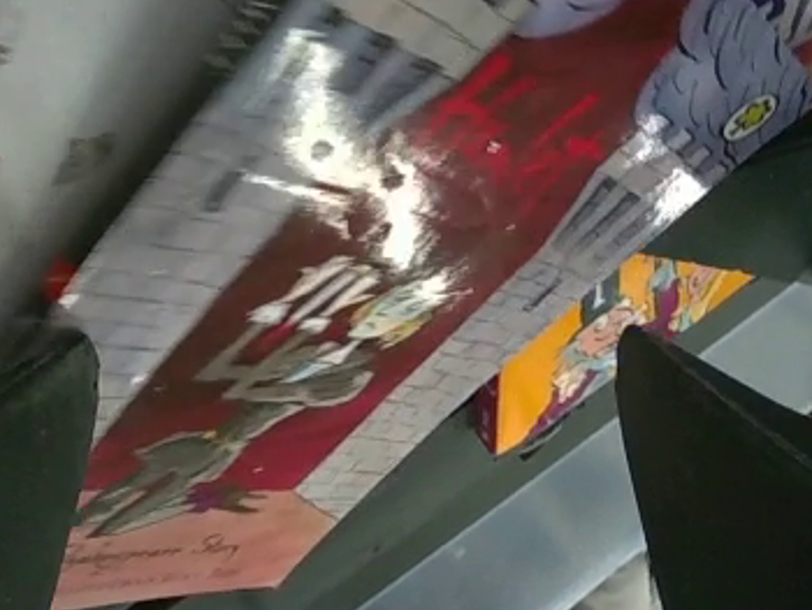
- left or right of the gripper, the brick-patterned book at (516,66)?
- Right
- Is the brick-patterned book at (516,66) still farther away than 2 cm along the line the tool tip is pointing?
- Yes
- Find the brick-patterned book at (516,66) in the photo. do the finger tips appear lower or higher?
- Lower
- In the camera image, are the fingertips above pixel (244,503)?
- Yes
